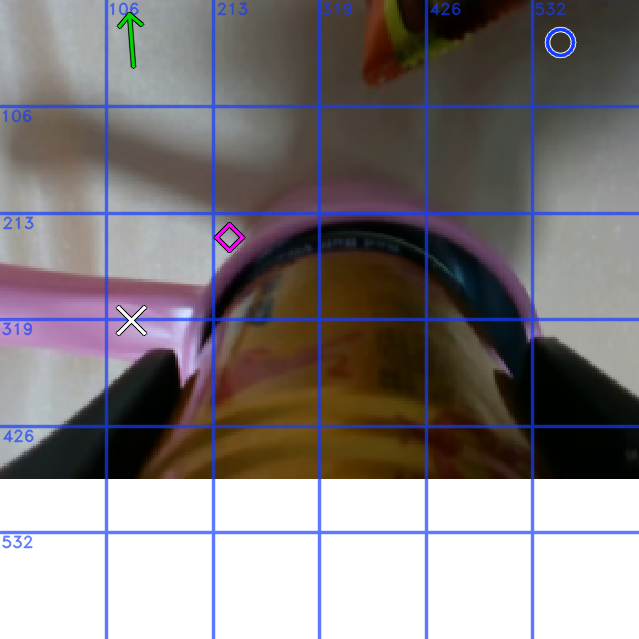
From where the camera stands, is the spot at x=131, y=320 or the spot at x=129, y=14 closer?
The spot at x=131, y=320
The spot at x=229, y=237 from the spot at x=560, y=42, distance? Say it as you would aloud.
Eleven centimetres
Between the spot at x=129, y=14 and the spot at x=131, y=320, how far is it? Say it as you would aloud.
Nine centimetres
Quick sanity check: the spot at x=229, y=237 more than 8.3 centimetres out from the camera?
Yes
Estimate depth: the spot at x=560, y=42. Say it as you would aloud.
Eighteen centimetres
